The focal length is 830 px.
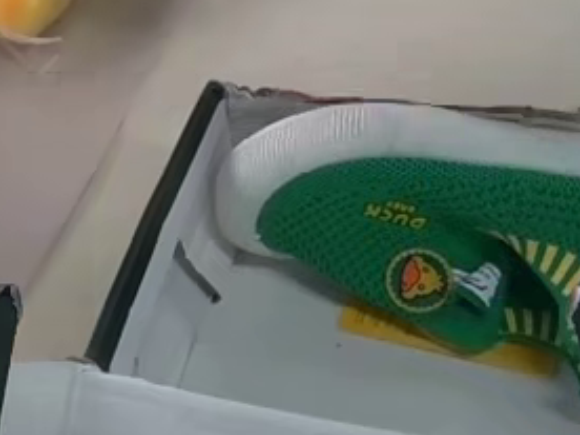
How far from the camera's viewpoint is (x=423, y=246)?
287 mm

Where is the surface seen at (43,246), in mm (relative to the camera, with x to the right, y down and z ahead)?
(-103, 12, 339)

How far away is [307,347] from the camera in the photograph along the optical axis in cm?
28.9

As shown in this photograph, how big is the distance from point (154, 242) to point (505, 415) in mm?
133

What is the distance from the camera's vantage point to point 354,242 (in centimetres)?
29.4

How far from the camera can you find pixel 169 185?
0.31 metres

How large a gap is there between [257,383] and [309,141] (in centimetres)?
8.6

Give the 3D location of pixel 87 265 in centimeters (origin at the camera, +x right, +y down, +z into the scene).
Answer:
(-8.1, 2.0, 32.7)

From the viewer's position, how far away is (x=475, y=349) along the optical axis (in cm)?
27.9

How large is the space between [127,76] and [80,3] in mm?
67

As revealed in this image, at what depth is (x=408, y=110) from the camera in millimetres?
289

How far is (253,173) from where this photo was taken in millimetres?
305

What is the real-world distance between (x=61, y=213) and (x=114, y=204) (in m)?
0.02

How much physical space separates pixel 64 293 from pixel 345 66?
0.16 metres

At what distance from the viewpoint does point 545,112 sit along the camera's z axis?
0.28 meters

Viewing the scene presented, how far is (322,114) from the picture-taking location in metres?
0.29

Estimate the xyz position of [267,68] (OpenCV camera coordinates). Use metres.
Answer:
(-0.011, -0.068, 0.385)
